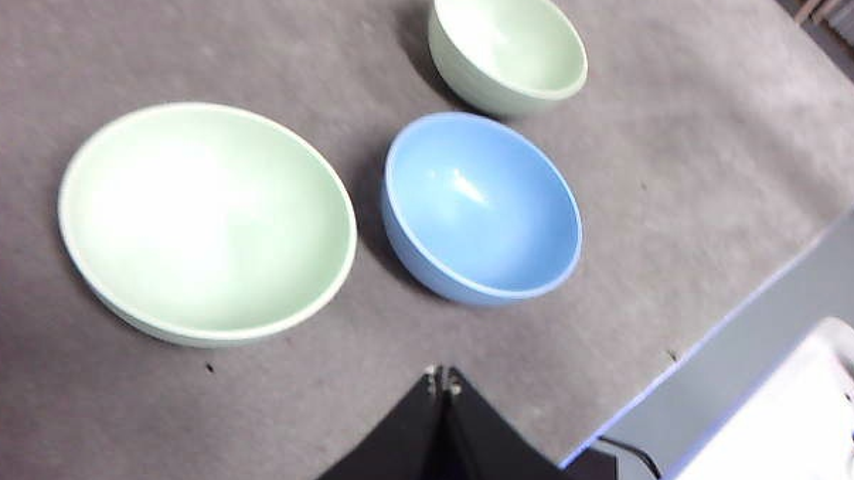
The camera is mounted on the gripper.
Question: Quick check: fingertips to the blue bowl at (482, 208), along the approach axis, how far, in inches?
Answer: 13.1 in

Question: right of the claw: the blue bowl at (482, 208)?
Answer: yes

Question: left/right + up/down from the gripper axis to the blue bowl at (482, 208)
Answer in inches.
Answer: right by 1.1 in and down by 2.2 in

